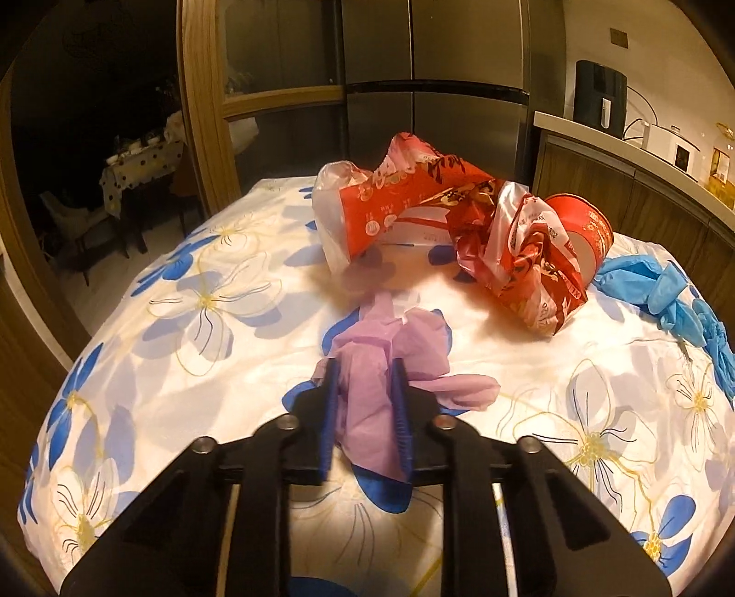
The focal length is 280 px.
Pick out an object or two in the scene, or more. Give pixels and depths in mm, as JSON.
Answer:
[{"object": "flowered tablecloth", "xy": [206, 321], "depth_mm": 165}, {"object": "crumpled purple glove", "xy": [413, 344], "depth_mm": 129}]

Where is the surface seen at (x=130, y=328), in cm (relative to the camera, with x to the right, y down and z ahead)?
(-17.6, 2.0, 15.8)

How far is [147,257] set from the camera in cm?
157.8

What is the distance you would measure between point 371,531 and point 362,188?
0.16 m

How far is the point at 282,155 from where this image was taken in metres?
1.00

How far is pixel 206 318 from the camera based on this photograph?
0.17m

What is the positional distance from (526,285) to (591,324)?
8.6 centimetres

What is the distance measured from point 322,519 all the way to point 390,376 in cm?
6.7

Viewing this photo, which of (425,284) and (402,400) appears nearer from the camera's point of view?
(402,400)

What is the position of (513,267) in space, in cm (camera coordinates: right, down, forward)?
(8.0, -1.8, 13.8)

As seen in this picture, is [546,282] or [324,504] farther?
[546,282]

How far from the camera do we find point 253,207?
0.34 m

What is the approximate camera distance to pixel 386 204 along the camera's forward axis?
0.449 ft

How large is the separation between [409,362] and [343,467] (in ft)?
0.18

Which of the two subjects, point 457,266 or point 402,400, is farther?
point 457,266

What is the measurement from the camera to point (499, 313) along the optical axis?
6.73 inches

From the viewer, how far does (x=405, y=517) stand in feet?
0.28

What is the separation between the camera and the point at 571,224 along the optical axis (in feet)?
0.56
